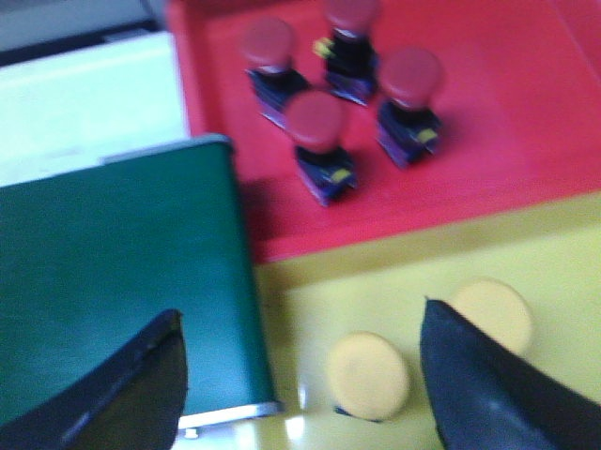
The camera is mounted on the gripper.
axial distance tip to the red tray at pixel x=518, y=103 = 262mm
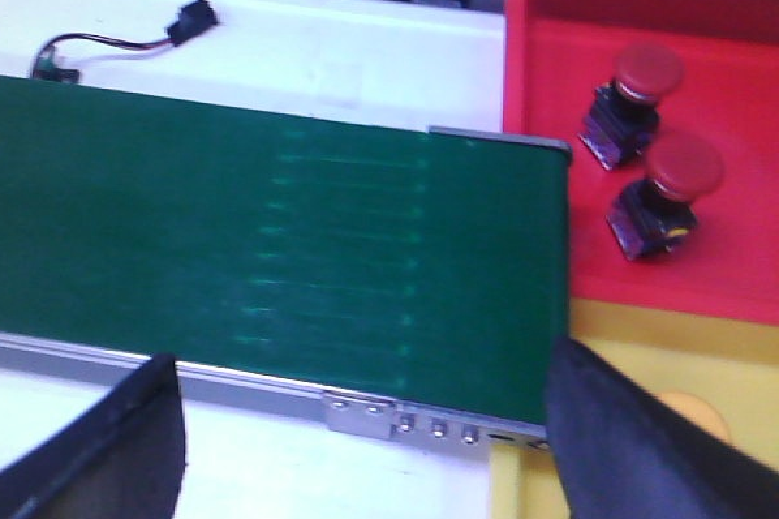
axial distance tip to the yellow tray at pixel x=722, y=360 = 216mm
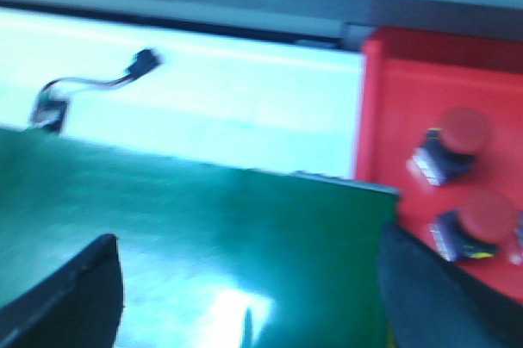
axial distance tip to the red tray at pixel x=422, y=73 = 327mm
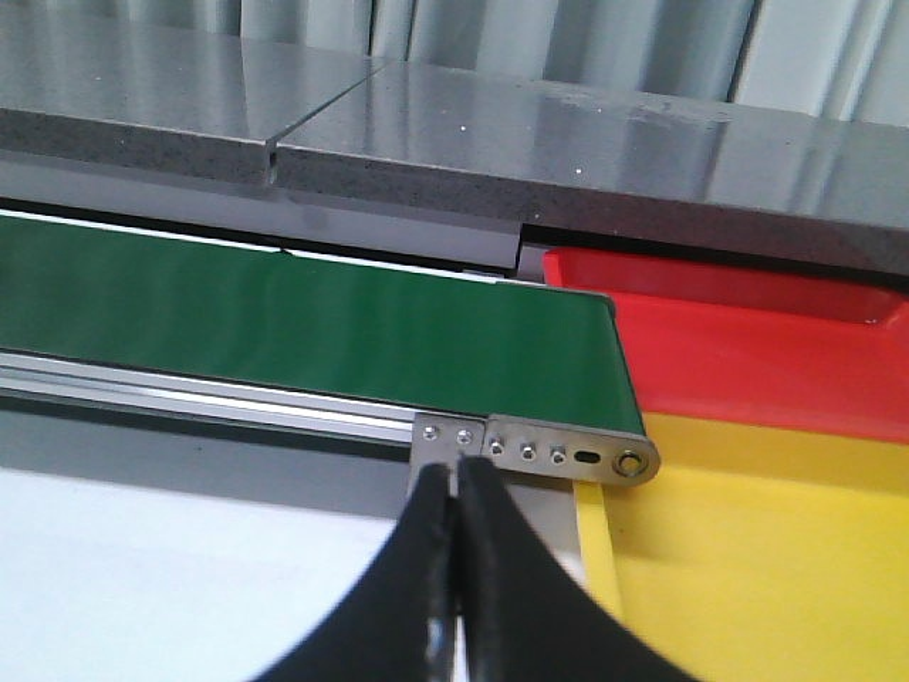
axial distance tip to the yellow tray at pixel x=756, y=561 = 193mm
